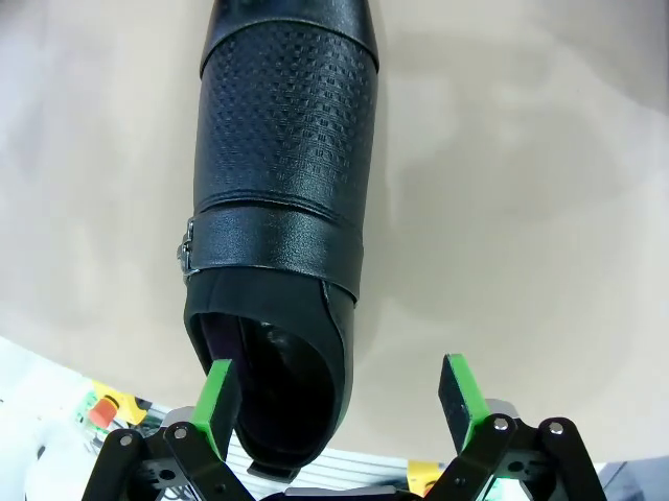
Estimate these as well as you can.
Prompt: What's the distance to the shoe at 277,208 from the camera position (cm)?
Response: Around 13 centimetres.

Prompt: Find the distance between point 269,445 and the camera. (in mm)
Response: Around 164 millimetres.

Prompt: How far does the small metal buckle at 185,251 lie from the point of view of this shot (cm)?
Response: Around 14 centimetres.

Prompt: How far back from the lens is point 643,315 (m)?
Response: Around 0.20 metres.

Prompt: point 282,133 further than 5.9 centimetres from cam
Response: Yep.

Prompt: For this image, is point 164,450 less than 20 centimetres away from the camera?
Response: Yep.

